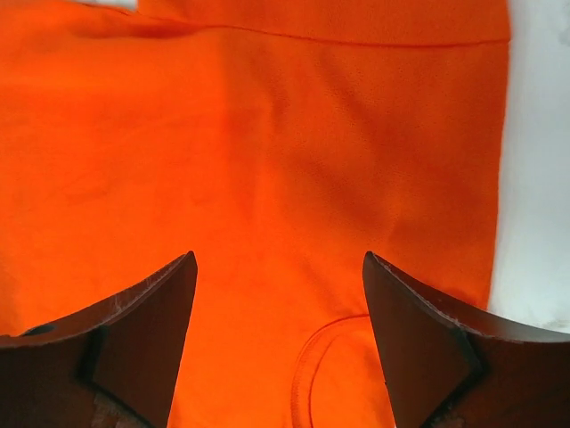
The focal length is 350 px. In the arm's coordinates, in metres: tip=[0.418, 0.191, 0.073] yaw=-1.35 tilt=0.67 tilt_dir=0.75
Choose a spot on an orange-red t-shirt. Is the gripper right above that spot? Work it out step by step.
Orange-red t-shirt: pixel (280, 140)
Going straight down, the gripper lands at: (315, 224)
Error right in the picture ≈ -0.020 m
Error up in the picture ≈ 0.047 m
Picture right, in the arm's axes = (cos(yaw), sin(yaw)) = (cos(-1.35), sin(-1.35)) = (0.219, -0.976)
Picture up, in the arm's axes = (-sin(yaw), cos(yaw)) = (0.976, 0.219)
Move = error right × picture right + error up × picture up = -0.020 × (0.219, -0.976) + 0.047 × (0.976, 0.219) = (0.041, 0.030) m
Goal = tip + move = (0.418, 0.191) + (0.041, 0.030) = (0.459, 0.221) m
Length of the move = √(0.041² + 0.030²) = 0.051 m
Lined up (within 0.02 m)? 0.051 ≥ 0.02, so no
